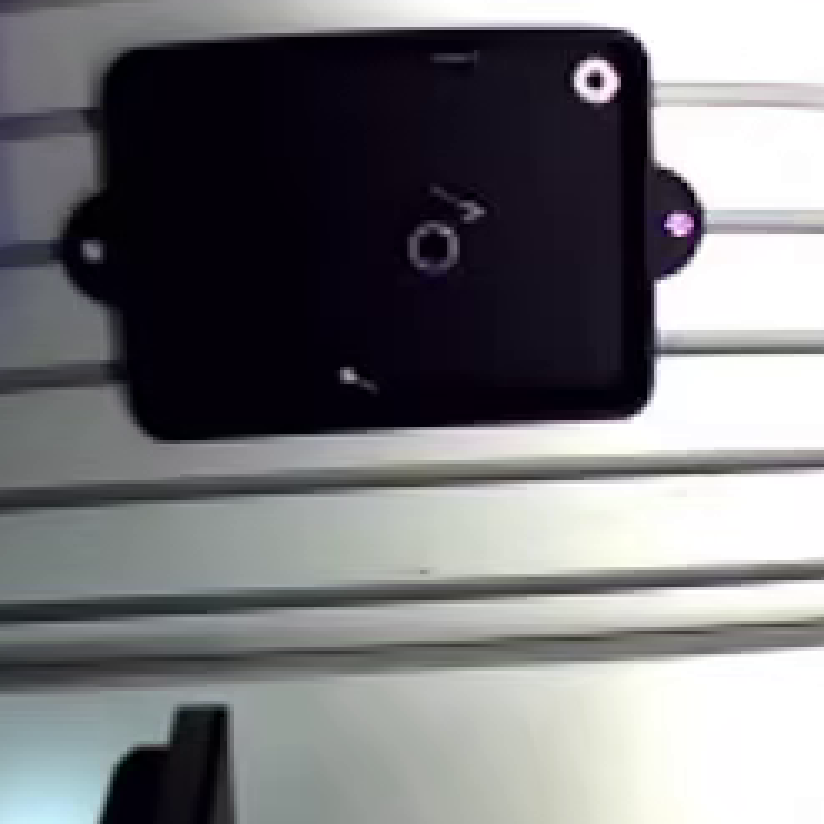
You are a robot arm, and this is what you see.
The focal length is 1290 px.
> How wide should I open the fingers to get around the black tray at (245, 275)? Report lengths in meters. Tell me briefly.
Measured across, the black tray at (245, 275) comes to 0.153 m.
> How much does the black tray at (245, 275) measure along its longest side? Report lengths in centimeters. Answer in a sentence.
The longest side of the black tray at (245, 275) is approximately 24.9 cm.
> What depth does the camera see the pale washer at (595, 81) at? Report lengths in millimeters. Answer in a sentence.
The distance from the camera to the pale washer at (595, 81) is 446 mm.
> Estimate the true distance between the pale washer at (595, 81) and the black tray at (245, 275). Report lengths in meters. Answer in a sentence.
A string stretched from the pale washer at (595, 81) to the black tray at (245, 275) would measure 0.152 m.
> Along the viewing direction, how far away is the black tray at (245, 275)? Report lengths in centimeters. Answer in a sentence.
Seen from the camera, the black tray at (245, 275) lies at a depth of 47.3 cm.
